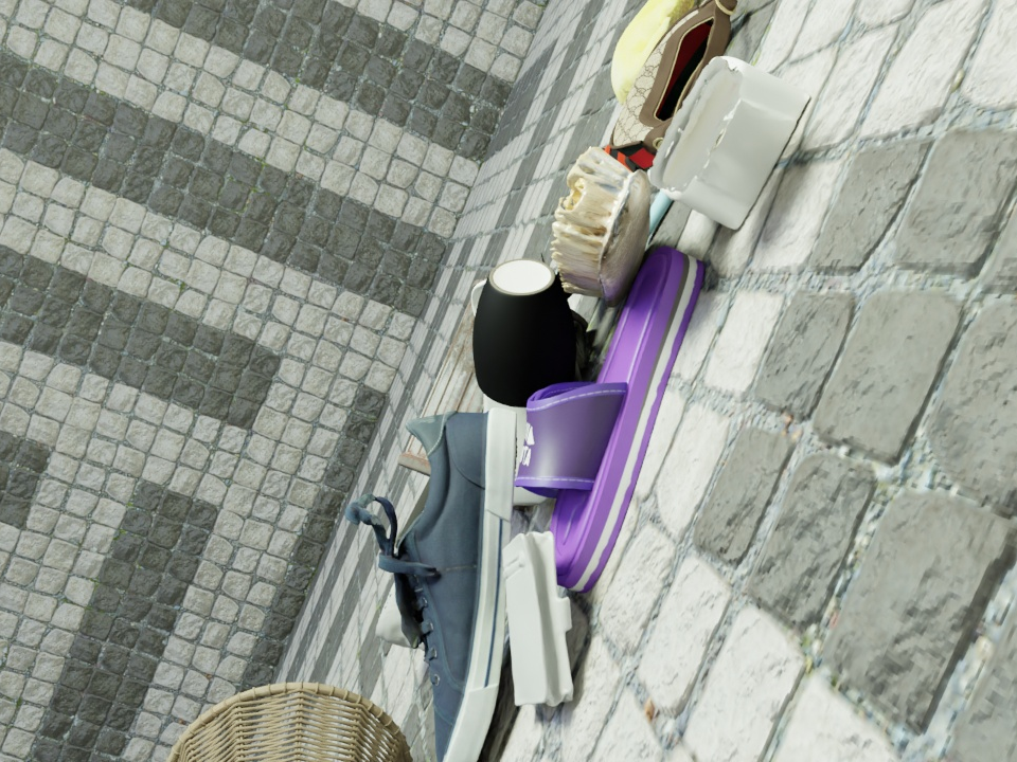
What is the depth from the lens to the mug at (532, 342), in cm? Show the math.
Edge pixels: (521, 258), (521, 407)
Physical span parallel to the image plane ~ 12.1 cm
Span in pixels = 407 - 258 = 149 px
Focal length ~ 970 px
Distance from the camera = focal length * physical span / span in pixels = 970 * 12.1 / 149 = 78.8 cm
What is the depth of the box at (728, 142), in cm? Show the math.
Edge pixels: (763, 71), (688, 206)
Physical span parallel to the image plane ~ 10.6 cm
Span in pixels = sqrt((763 - 688)**2 + (206 - 71)**2) = 154 px
Distance from the camera = focal length * physical span / span in pixels = 970 * 10.6 / 154 = 66.8 cm
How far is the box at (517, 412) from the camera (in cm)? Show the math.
Edge pixels: (473, 289), (539, 504)
Physical span parallel to the image plane ~ 20.0 cm
Span in pixels = sqrt((539 - 473)**2 + (504 - 289)**2) = 225 px
Distance from the camera = focal length * physical span / span in pixels = 970 * 20.0 / 225 = 86.2 cm
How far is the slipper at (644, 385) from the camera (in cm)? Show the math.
Edge pixels: (677, 249), (557, 581)
Physical span parallel to the image plane ~ 26.5 cm
Span in pixels = sqrt((677 - 557)**2 + (581 - 249)**2) = 353 px
Distance from the camera = focal length * physical span / span in pixels = 970 * 26.5 / 353 = 72.8 cm
